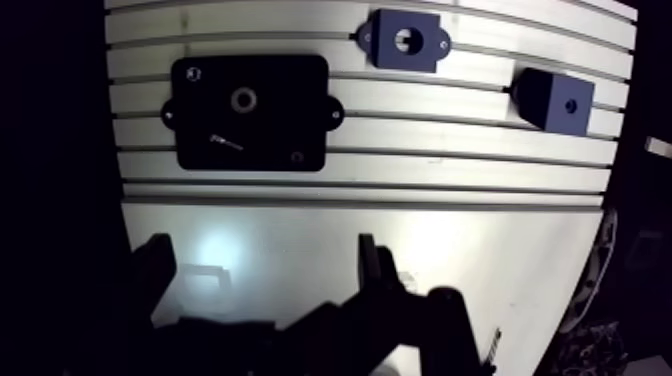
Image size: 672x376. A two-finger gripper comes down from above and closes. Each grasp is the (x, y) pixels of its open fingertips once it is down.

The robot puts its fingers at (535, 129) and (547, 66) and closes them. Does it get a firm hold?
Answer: Yes

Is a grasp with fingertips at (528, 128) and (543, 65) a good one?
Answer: Yes

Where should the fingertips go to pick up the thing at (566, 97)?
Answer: [[533, 129], [551, 66]]

